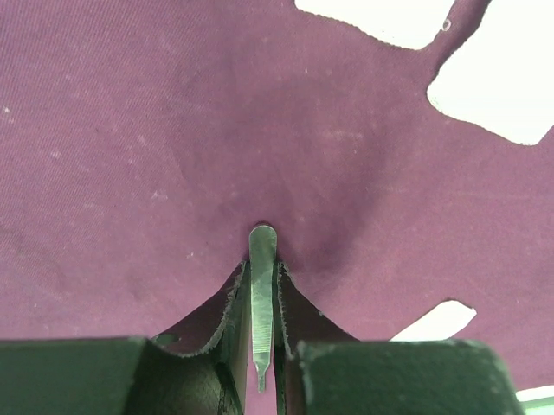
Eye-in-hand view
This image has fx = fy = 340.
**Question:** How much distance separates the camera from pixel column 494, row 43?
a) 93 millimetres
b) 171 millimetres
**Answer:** a) 93 millimetres

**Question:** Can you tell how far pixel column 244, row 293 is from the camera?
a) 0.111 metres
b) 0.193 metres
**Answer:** a) 0.111 metres

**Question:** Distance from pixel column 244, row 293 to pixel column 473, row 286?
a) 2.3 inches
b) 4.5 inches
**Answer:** b) 4.5 inches

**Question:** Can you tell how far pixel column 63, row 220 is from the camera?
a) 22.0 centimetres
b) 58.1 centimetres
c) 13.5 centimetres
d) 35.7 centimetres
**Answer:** c) 13.5 centimetres

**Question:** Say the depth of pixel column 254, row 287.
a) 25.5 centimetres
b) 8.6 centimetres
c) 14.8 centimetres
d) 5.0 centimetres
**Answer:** c) 14.8 centimetres

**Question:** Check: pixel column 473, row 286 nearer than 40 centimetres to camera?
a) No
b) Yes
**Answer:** b) Yes

